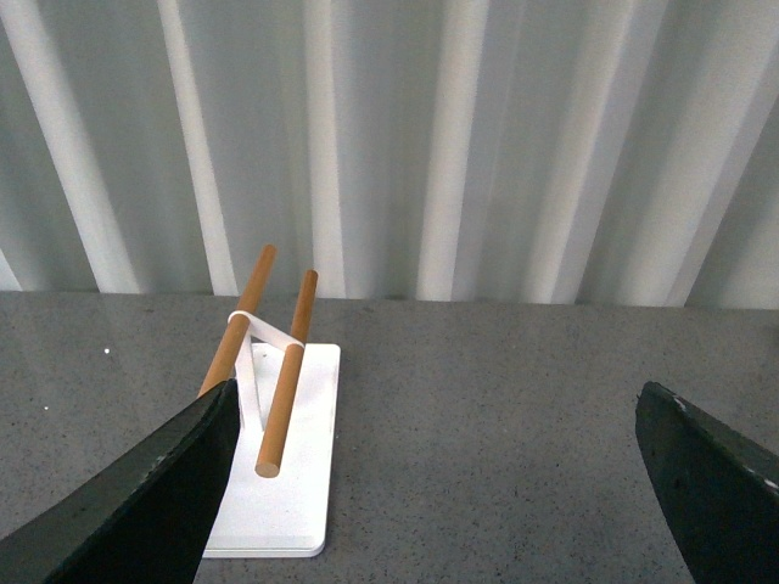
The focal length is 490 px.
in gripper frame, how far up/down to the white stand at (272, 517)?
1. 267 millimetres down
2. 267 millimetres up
1
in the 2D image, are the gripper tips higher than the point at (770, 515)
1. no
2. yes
2
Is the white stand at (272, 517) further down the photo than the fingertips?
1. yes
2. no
1
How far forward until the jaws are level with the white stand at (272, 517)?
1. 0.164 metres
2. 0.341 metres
1
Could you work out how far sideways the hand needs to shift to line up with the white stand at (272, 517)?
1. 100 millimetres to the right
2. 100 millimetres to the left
2
